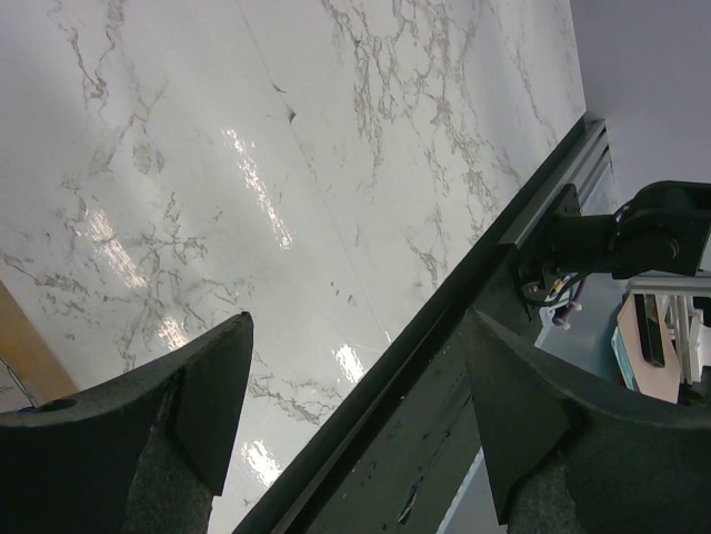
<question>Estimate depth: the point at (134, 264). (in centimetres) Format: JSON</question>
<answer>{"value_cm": 17.6}</answer>
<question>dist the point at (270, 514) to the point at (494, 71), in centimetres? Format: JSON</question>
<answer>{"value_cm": 39.8}</answer>
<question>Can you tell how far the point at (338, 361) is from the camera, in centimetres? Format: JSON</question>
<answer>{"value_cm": 26.1}</answer>
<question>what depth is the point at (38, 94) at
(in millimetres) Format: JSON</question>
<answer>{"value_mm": 152}</answer>
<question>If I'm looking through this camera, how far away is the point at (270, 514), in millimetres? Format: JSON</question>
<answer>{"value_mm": 229}</answer>
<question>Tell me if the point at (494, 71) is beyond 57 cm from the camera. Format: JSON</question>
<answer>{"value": false}</answer>
